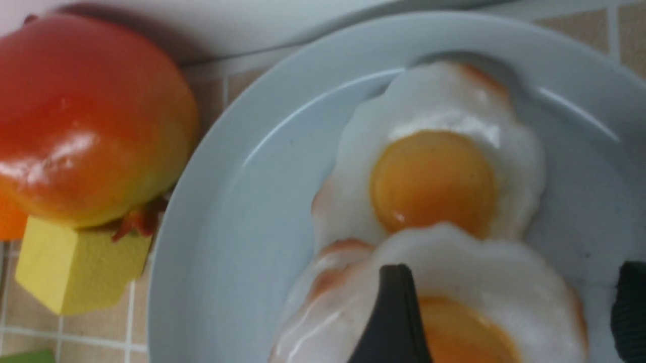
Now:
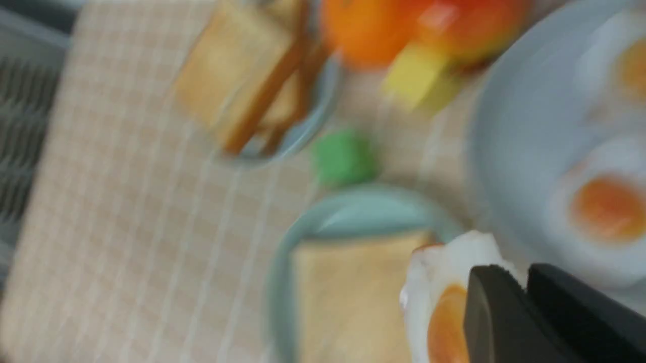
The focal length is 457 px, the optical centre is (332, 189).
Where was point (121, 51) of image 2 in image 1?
out of view
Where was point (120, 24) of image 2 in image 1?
out of view
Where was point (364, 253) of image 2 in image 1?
out of view
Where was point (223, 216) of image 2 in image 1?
out of view
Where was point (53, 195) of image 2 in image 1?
out of view
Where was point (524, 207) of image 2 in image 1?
out of view
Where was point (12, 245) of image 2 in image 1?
out of view
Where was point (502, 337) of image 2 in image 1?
on the gripper
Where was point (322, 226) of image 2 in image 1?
out of view
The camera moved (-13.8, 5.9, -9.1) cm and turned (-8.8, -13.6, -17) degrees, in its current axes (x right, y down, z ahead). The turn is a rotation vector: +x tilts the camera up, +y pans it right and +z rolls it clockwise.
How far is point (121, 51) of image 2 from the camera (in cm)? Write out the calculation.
Match in image 1: out of view, so can't triangulate
Estimated depth: about 67.1 cm
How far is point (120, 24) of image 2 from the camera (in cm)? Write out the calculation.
Match in image 1: out of view, so can't triangulate
Estimated depth: about 68.8 cm
